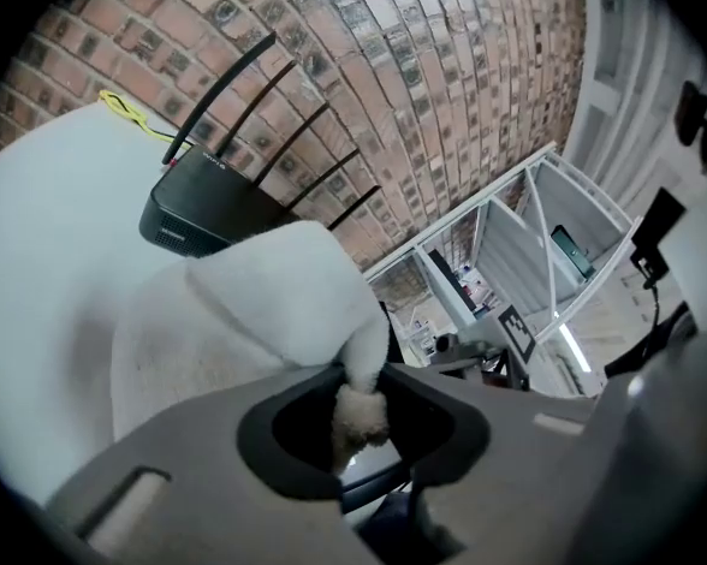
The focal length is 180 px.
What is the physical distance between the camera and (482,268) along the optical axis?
124.3cm

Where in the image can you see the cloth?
[267,303]

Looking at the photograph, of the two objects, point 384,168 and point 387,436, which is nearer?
point 387,436

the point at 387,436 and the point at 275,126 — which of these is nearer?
the point at 387,436

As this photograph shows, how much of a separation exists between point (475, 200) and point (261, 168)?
0.799m

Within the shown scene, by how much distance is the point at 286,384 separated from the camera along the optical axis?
0.260ft

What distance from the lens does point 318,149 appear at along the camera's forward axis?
360 millimetres

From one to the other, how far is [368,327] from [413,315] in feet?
5.329

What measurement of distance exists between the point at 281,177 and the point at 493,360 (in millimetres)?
505

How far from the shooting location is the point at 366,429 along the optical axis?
3.40 inches

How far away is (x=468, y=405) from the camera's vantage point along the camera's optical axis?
0.055 m

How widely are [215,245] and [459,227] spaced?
3.498ft

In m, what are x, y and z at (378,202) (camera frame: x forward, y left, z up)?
(0.560, -0.080, 0.263)

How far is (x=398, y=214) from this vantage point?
25.19 inches

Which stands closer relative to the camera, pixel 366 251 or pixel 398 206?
pixel 398 206

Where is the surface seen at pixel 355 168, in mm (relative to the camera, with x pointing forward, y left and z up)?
(434, -3, 304)

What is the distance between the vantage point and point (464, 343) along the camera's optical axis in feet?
0.528

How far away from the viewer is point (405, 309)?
1.645m
